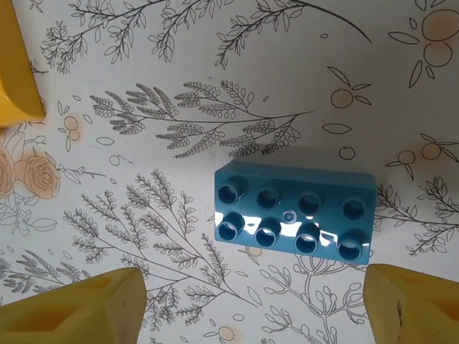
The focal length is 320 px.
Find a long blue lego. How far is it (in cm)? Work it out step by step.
Pixel: (291, 210)
Edge pixels: (215, 204), (373, 220)
Size in the image = √((373 − 215)² + (220 − 204)²) = 159 px
True size ≈ 6.2 cm
Distance = focal length × true size / size in the image = 320 × 6.2 / 159 = 12.5 cm
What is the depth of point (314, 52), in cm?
12.9
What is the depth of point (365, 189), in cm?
11.6
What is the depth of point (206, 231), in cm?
16.1
